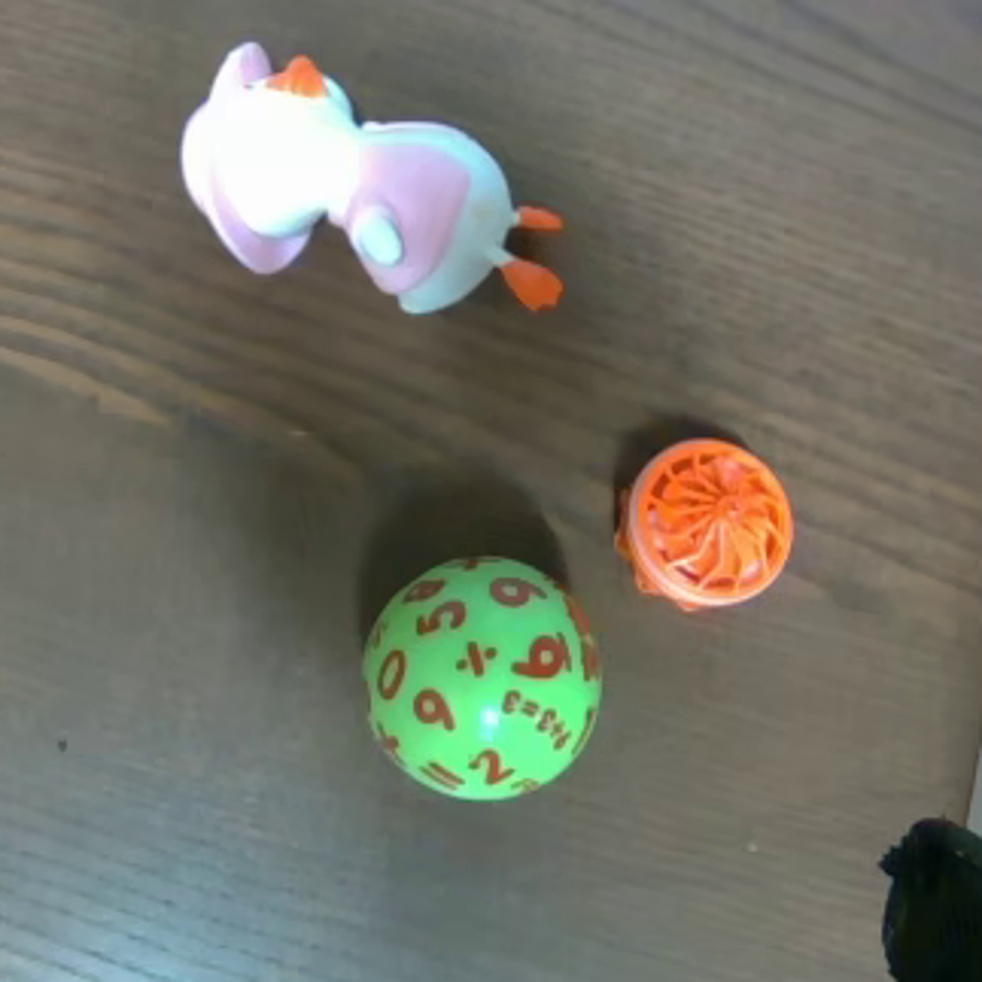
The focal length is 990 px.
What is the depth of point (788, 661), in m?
0.322
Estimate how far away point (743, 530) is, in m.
0.302
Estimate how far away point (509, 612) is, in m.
0.252
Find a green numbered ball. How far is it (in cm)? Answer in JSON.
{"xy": [478, 664], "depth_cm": 24.6}
